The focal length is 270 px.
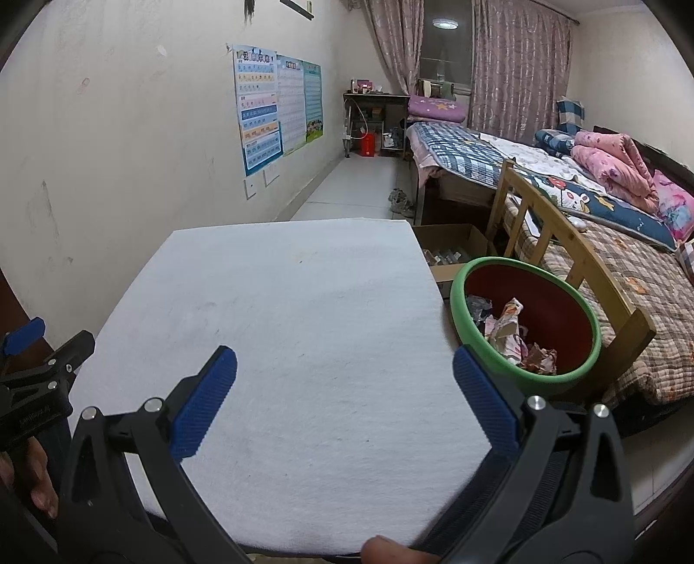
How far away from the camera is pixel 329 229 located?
1.699 feet

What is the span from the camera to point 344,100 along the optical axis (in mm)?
2429

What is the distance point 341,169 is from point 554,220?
2144 millimetres

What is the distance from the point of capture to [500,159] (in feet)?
3.46

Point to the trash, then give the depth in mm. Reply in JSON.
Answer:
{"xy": [508, 333], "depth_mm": 305}

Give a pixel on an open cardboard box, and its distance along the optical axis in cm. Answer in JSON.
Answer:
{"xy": [450, 244], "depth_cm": 97.9}

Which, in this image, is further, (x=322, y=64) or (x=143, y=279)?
(x=322, y=64)

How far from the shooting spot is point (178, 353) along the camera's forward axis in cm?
28.4

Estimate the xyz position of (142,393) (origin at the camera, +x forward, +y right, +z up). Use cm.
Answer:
(23.0, -24.6, -14.7)

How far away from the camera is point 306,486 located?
17.7cm

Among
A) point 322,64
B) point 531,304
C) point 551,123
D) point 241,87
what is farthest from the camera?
point 551,123

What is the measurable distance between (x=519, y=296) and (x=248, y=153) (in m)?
1.10

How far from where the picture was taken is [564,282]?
0.34 meters

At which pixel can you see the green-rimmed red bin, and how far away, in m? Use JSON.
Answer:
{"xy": [460, 312], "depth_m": 0.297}

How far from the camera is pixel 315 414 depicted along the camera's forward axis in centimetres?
23.6

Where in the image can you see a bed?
[629,278]

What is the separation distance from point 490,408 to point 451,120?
282.7cm

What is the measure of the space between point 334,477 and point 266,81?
141.1 centimetres

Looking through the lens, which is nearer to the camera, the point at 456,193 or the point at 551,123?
the point at 456,193

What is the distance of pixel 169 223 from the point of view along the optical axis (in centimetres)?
66.4

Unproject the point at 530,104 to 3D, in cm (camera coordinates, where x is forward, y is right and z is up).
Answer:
(210.6, 217.7, 197.2)
